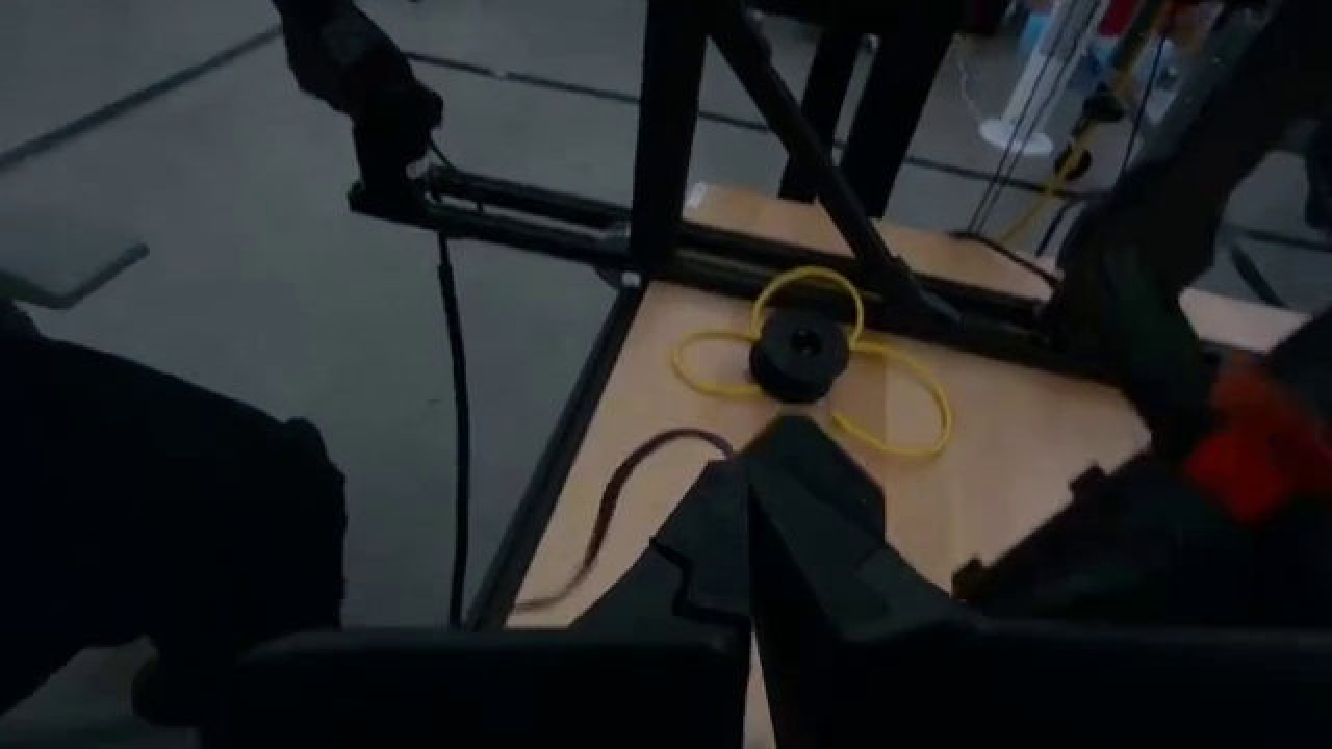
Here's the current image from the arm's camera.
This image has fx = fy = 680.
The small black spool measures six centimetres across.
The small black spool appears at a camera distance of fifty centimetres.
